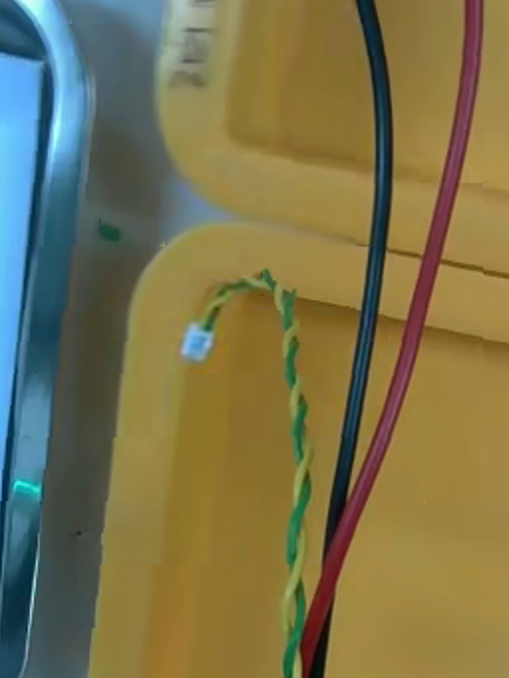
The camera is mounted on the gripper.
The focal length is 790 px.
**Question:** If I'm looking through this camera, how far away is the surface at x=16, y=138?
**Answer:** Approximately 26.4 centimetres.

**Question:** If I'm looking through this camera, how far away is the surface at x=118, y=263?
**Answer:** Approximately 27.1 centimetres.

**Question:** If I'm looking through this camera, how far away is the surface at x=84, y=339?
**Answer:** Approximately 27.7 centimetres.

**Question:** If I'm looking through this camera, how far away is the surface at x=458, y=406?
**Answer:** Approximately 25.8 centimetres.

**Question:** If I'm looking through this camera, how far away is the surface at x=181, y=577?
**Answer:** Approximately 26.8 centimetres.

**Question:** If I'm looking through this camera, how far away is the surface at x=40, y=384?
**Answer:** Approximately 25.1 centimetres.

